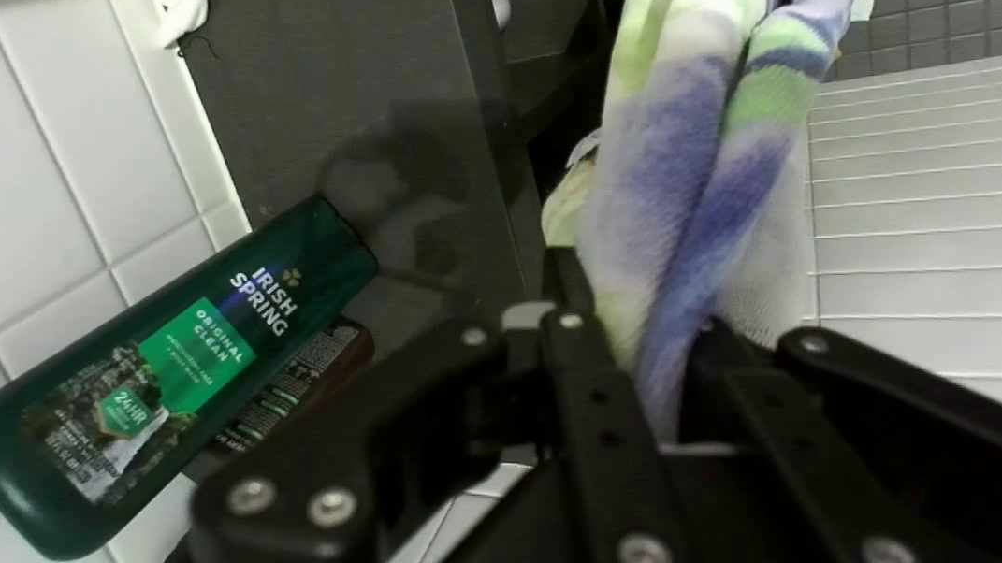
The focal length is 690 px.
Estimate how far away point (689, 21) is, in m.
0.14
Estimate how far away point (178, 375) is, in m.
0.36
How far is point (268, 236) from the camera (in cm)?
42.3
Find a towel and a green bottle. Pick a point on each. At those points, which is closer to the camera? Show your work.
Towel: at (736, 9), depth ≈ 13.5 cm
Green bottle: at (76, 442), depth ≈ 31.8 cm
Depths: 13.5 < 31.8
Closer: towel
